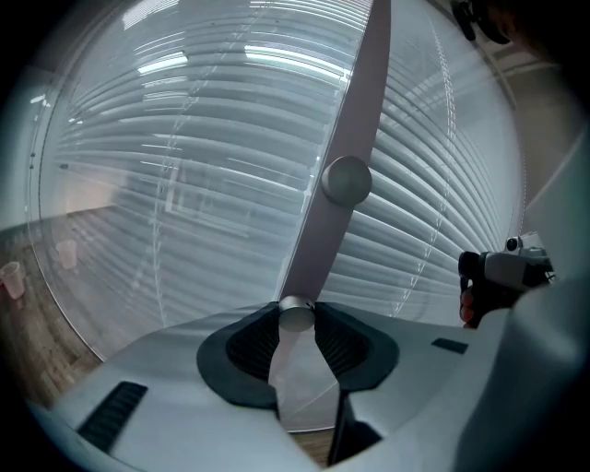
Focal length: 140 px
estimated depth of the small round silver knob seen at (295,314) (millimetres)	95
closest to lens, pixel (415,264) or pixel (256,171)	pixel (256,171)
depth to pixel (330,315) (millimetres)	79
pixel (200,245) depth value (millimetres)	124
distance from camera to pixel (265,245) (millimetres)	129
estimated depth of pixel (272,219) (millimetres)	124
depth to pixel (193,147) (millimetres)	102
